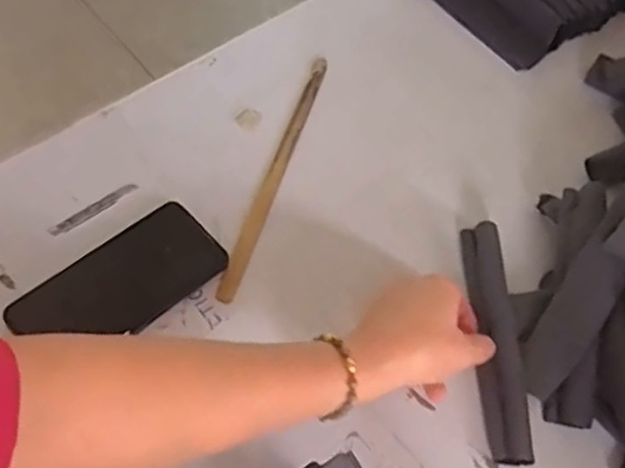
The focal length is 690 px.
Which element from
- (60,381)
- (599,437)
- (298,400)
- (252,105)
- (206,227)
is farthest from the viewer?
(252,105)

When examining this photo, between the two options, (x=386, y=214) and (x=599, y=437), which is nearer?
(x=599, y=437)

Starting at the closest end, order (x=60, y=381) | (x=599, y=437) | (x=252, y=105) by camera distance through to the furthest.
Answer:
1. (x=60, y=381)
2. (x=599, y=437)
3. (x=252, y=105)

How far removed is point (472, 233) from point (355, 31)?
246 millimetres

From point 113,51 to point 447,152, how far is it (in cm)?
181.1

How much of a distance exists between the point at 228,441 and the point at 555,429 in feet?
0.848

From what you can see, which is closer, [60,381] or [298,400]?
[60,381]

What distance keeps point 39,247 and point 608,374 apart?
449mm

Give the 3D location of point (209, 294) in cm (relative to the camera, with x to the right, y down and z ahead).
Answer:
(-8.3, 4.8, 55.0)

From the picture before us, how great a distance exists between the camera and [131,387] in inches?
14.41

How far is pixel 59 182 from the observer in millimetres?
594

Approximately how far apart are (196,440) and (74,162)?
31.6 cm

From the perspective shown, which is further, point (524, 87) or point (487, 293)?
point (524, 87)

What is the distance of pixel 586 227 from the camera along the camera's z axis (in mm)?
555

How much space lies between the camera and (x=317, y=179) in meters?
0.608

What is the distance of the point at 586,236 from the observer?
552 mm

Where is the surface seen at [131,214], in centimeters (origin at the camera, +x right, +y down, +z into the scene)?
(-15.1, -1.6, 57.1)

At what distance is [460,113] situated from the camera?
0.644m

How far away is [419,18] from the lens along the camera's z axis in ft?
2.307

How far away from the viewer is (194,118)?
0.634m

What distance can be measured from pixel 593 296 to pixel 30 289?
1.402ft

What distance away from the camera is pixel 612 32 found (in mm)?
731

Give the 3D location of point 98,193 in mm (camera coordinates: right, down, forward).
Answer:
(-186, -35, 593)
